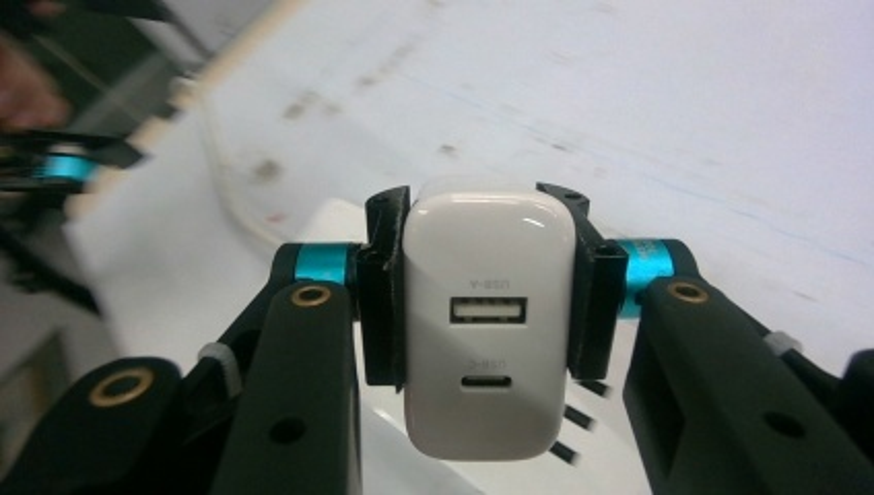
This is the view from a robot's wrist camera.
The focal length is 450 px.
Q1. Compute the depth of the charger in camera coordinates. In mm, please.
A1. 84 mm

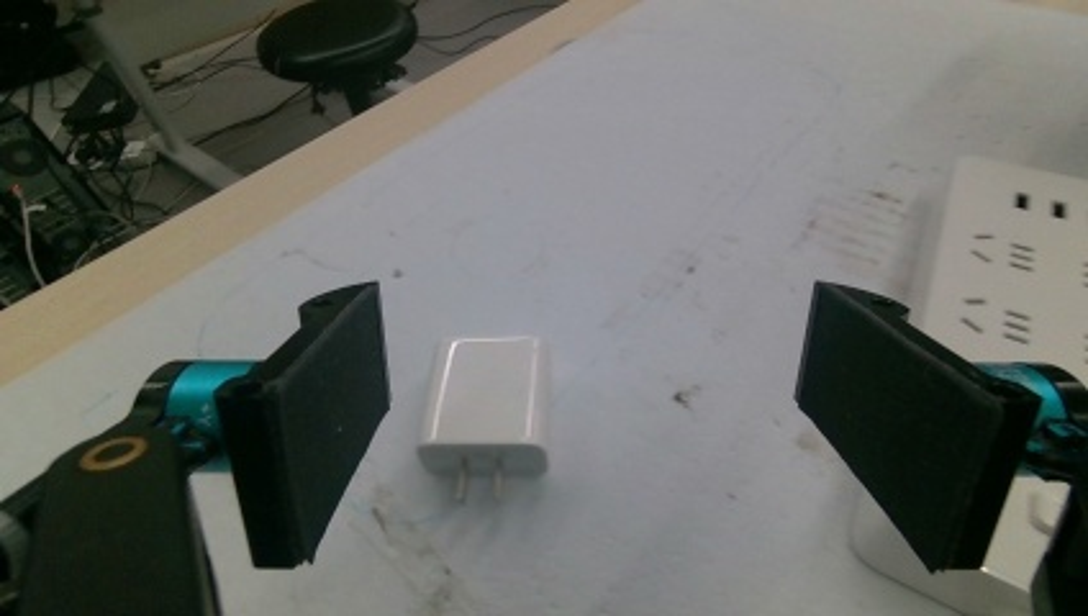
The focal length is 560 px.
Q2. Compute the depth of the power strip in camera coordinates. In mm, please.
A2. 217 mm

